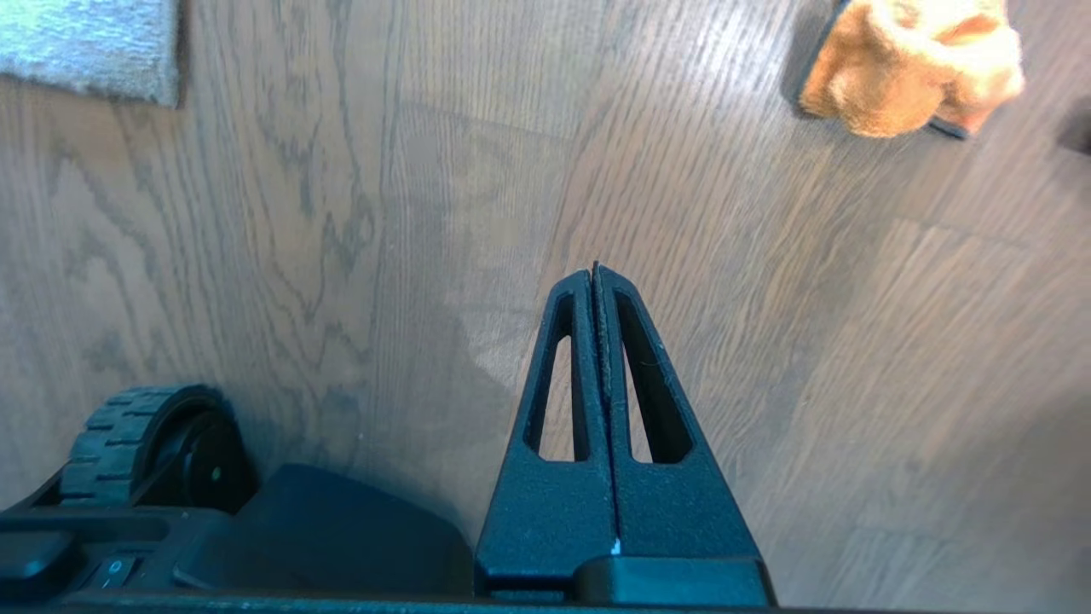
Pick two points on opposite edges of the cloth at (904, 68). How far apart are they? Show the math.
Actual span ≈ 13.1 cm
Endpoints: (811, 68), (1020, 68)
Span in the image = 1020 − 811 = 209 px
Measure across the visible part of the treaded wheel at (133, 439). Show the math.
Actual span ≈ 5.8 cm
Endpoints: (103, 405), (155, 464)
Span in the image = √((155 − 103)² + (464 − 405)²) = 79 px
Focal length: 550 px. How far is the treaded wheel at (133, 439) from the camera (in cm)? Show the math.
Depth = focal length × actual span / span in the image = 550 × 5.8 / 79 = 40.4 cm
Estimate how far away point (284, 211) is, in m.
0.42
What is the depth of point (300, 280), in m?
0.45
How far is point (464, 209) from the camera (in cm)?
41.7
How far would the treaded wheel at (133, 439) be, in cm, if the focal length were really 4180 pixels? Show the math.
Depth = focal length × actual span / span in the image = 4180 × 5.8 / 79 = 306.9 cm
